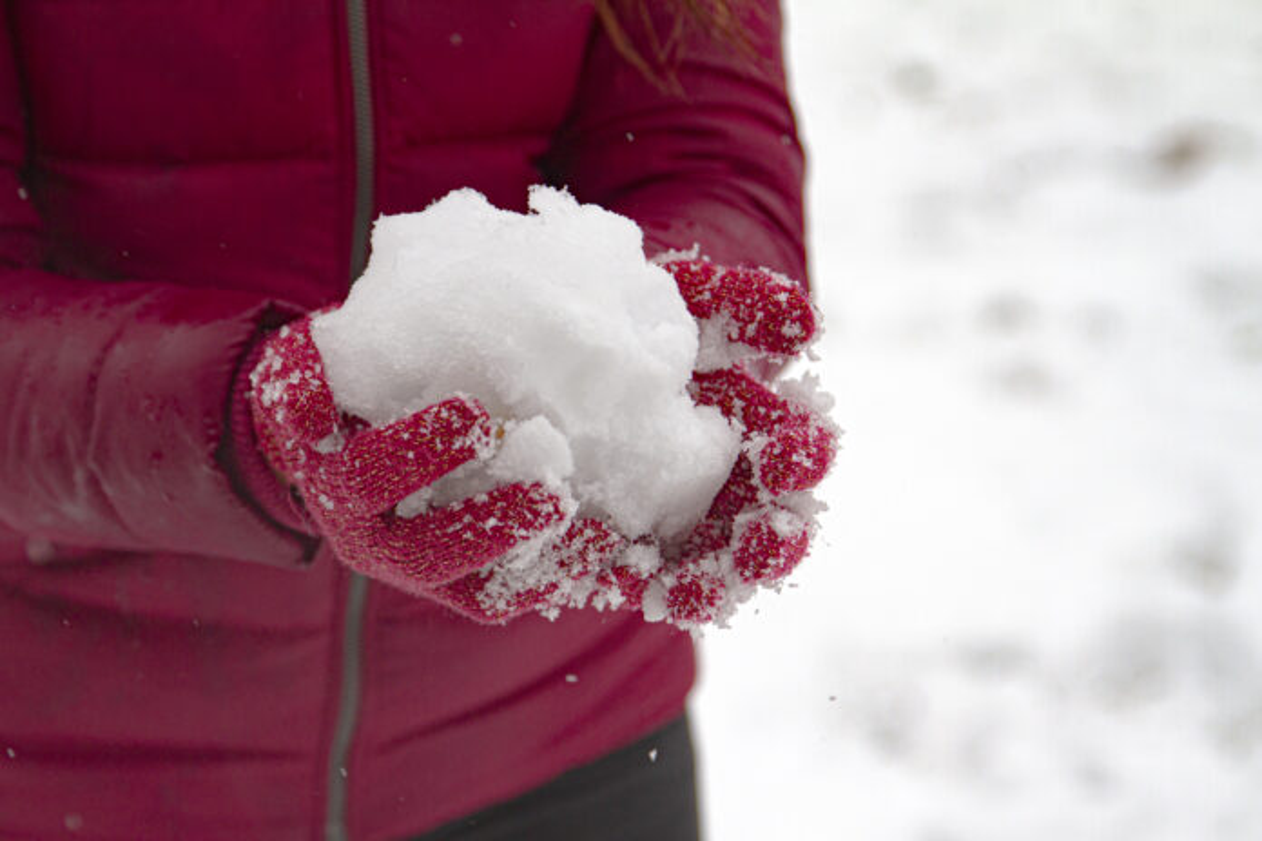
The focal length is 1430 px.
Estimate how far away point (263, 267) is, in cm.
75.2
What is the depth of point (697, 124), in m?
0.837
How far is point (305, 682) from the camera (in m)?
0.769
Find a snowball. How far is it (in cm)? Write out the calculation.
Position in the image: (537, 354)
Edges: (374, 256), (729, 466)
Size in the image = sqrt((729 - 374)**2 + (466 - 256)**2) = 412 px
Real size ~ 18.5 cm
Distance from the camera = focal length * real size / size in the image = 1430 * 18.5 / 412 = 64.2 cm
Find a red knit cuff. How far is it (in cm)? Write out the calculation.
Position in the image: (256, 461)
Edges: (238, 370), (281, 524)
Size in the image = sqrt((281 - 238)**2 + (524 - 370)**2) = 160 px
Real size ~ 7.2 cm
Distance from the camera = focal length * real size / size in the image = 1430 * 7.2 / 160 = 64.3 cm
